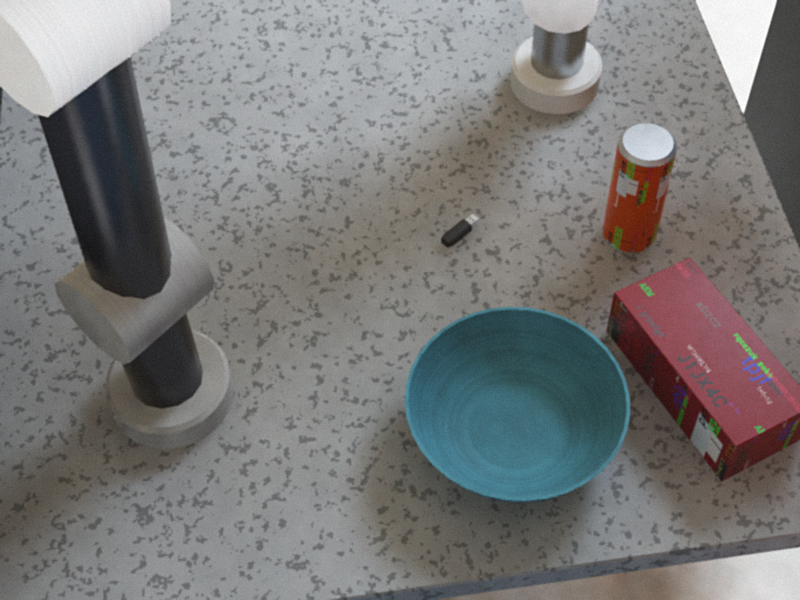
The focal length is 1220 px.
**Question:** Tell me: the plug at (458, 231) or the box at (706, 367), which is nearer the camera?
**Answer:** box

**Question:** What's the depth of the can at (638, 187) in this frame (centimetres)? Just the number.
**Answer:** 110.7

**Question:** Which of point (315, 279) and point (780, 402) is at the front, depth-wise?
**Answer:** point (780, 402)

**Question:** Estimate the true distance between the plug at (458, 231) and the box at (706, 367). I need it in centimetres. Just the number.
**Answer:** 28.6

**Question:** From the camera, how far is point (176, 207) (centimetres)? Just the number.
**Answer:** 123.9

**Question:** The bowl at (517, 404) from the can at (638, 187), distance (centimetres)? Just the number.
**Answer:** 22.6

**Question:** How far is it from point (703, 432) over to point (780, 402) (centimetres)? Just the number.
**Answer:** 6.8

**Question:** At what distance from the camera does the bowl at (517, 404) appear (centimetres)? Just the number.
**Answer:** 109.0

